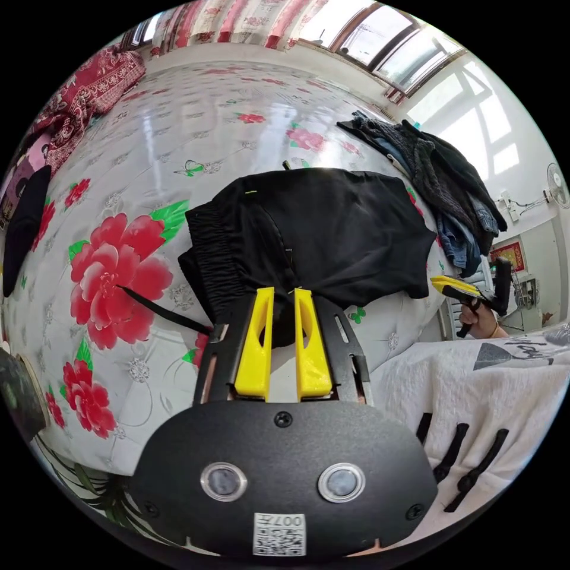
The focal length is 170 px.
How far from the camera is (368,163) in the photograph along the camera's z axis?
40.7 centimetres

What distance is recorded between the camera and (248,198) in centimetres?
19.2

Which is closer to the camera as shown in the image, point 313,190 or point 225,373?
point 225,373

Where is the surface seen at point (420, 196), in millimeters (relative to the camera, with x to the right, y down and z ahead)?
(545, -386, 495)

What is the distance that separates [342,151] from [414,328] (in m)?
0.511

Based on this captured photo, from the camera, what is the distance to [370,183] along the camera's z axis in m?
0.328

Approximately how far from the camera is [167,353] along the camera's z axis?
0.156 m

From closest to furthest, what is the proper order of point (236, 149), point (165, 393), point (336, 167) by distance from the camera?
point (165, 393)
point (236, 149)
point (336, 167)

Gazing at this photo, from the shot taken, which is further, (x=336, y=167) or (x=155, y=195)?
(x=336, y=167)

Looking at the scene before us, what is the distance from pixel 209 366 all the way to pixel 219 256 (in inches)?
5.13

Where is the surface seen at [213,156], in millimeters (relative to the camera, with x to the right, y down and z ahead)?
(-141, -249, 232)

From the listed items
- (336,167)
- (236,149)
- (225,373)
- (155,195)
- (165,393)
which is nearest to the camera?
(225,373)

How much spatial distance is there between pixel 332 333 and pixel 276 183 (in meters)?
0.216

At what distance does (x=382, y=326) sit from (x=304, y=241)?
0.198 meters

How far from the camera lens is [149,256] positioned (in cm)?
16.8

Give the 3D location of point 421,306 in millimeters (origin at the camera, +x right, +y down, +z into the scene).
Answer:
(316, 39, 319)

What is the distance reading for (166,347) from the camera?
0.157 m

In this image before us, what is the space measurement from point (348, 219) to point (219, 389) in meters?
0.297

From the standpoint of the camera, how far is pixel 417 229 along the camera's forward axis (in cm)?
35.0

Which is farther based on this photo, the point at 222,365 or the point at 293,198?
the point at 293,198

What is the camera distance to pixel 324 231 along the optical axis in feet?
0.782

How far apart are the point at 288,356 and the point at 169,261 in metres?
0.194

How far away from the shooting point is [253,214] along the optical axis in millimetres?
194
